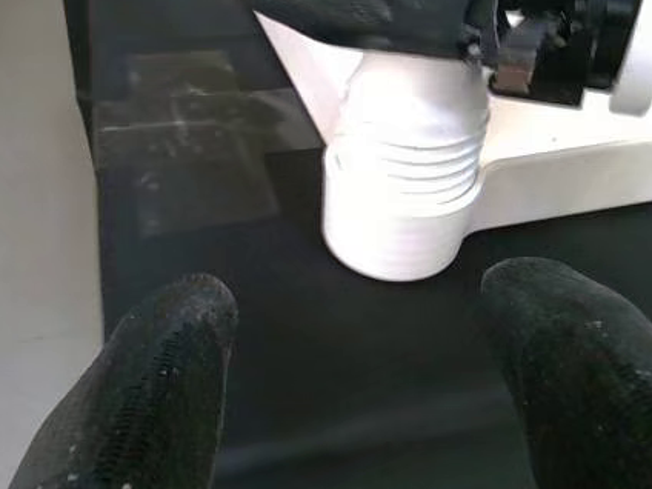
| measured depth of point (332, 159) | 8.8 inches |
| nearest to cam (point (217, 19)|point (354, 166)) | Point (354, 166) |
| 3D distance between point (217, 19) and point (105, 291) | 9.2 inches |
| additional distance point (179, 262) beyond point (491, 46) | 3.5 inches |
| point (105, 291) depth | 8.7 inches |
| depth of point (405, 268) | 9.0 inches |
